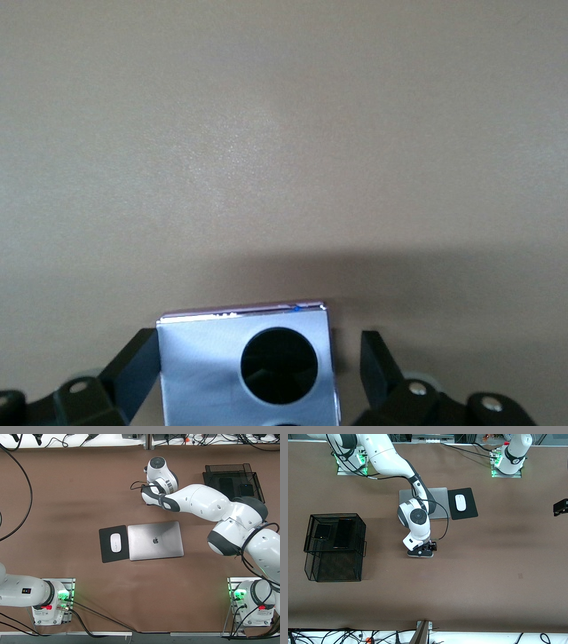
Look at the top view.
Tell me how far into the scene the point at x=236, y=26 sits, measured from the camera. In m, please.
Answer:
Roughly 0.167 m.
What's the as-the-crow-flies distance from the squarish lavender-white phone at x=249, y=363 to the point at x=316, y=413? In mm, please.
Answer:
That's roughly 34 mm.
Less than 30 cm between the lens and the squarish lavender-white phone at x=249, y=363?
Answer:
Yes
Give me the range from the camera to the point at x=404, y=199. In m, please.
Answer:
0.161 m or so.
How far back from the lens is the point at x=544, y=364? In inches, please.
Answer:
Estimated at 6.2 in.
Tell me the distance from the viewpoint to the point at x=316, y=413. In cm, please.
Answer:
About 14.3 cm.
